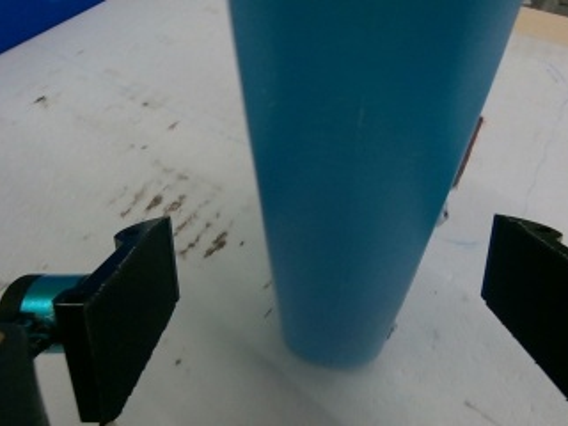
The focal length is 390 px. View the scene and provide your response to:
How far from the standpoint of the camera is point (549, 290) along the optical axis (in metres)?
0.079

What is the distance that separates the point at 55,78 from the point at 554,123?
336 millimetres

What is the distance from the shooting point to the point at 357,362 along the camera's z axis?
14.8 centimetres

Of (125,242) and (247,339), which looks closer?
(125,242)

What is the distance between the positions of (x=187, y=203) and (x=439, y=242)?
130mm

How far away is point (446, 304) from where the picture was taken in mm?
167

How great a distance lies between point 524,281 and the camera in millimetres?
87

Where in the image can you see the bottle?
(357, 178)

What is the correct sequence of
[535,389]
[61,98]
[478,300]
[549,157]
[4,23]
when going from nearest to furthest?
[535,389] < [478,300] < [549,157] < [61,98] < [4,23]

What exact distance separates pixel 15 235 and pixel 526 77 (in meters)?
0.323

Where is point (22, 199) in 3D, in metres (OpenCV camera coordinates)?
(-0.145, -0.007, 0.214)

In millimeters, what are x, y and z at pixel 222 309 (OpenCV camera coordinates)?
(-27, 43, 171)

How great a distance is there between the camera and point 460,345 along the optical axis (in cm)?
15.6

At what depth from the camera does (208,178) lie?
0.217 meters

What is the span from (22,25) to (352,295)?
0.347m

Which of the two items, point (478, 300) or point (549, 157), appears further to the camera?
point (549, 157)

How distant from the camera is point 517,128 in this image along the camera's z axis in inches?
8.95

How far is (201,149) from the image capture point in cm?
23.0
